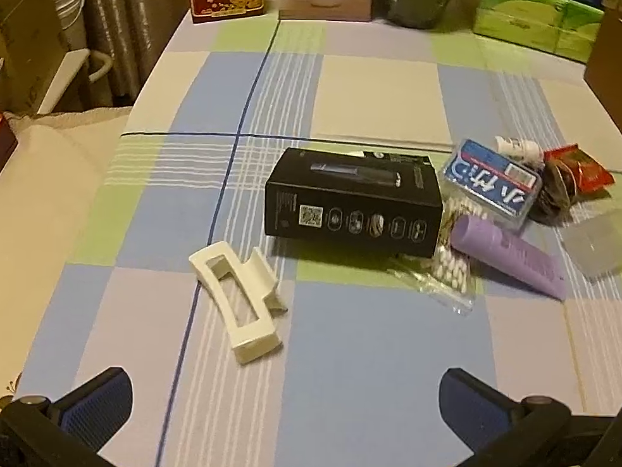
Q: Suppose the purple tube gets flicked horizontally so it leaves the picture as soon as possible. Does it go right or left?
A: right
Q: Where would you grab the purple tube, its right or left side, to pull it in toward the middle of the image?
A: left
